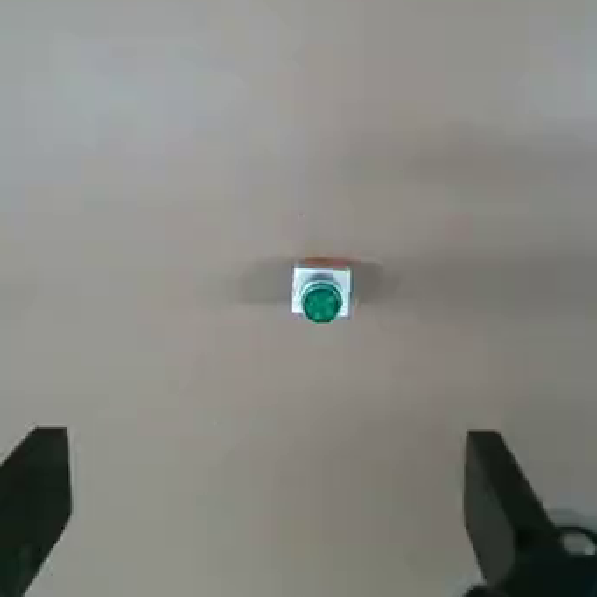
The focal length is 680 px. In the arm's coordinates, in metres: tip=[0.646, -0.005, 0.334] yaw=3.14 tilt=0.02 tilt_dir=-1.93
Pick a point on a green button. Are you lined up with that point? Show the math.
Green button: at (323, 300)
Going straight down, the gripper lands at: (301, 240)
Offset right in the picture: about 0.014 m
Offset up in the picture: about -0.029 m
Picture right, in the arm's axes = (cos(yaw), sin(yaw)) = (cos(3.14), sin(3.14)) = (-1.000, 0.002)
Picture up, in the arm's axes = (-sin(yaw), cos(yaw)) = (-0.002, -1.000)
Move = offset right * picture right + offset up * picture up = 0.014 * (-1.000, 0.002) + (-0.029) * (-0.002, -1.000) = (-0.014, 0.029) m
New position = tip + move = (0.646, -0.005) + (-0.014, 0.029) = (0.632, 0.024) m
Distance to move = sqrt((-0.014)^2 + 0.029^2) = 0.032 m
Lined up (within 0.02 m)? 0.032 >= 0.02, so no
